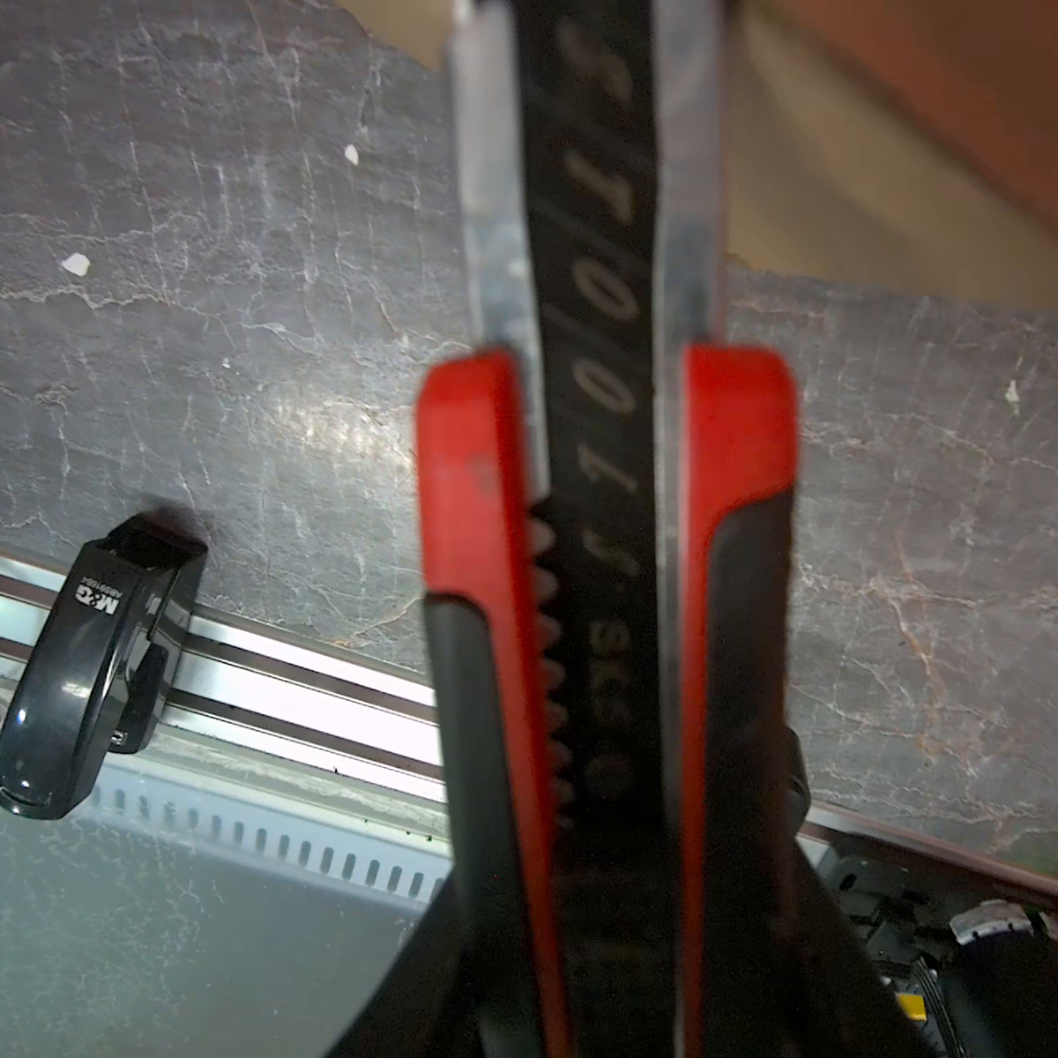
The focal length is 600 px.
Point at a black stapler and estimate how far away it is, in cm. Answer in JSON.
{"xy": [94, 677], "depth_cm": 20.8}
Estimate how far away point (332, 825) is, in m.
0.285
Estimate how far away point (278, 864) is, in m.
0.294
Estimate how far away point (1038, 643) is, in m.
0.248
